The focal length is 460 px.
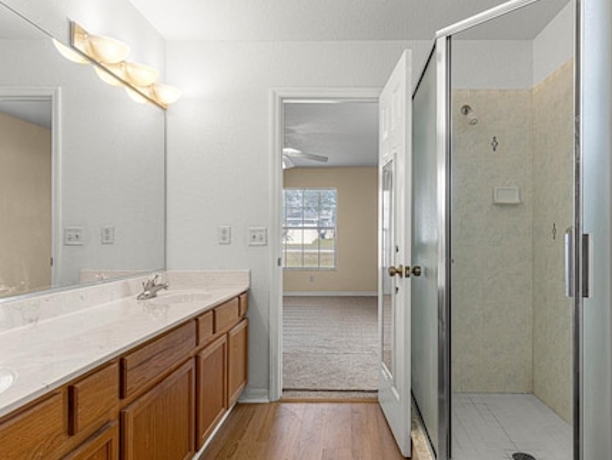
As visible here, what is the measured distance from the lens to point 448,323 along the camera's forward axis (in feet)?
6.56

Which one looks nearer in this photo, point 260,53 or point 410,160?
point 410,160

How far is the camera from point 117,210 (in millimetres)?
2624

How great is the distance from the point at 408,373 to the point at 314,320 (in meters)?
3.88

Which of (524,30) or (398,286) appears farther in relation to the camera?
(524,30)

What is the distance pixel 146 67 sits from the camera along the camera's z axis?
2789 mm

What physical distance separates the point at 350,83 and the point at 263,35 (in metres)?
0.65

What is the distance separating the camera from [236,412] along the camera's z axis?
299 centimetres

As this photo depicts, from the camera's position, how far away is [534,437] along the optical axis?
7.49 feet

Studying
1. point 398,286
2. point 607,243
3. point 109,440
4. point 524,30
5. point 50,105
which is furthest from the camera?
point 524,30

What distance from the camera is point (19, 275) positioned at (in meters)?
1.87

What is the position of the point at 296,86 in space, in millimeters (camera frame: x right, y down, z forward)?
(-59, -979, 3137)

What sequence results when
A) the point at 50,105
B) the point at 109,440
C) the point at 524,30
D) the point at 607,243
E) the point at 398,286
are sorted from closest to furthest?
1. the point at 607,243
2. the point at 109,440
3. the point at 50,105
4. the point at 398,286
5. the point at 524,30

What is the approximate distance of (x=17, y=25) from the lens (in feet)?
6.20

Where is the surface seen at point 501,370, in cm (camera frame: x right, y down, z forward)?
(131, 94, 292)

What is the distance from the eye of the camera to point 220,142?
3.20 m

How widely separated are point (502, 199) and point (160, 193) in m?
2.27

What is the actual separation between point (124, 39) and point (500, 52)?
7.76ft

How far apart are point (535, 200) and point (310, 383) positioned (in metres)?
2.07

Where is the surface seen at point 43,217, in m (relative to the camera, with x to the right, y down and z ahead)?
(-1.08, -0.05, 2.01)

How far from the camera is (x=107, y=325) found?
186 cm

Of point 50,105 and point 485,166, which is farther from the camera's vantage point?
point 485,166

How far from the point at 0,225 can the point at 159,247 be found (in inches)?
53.4
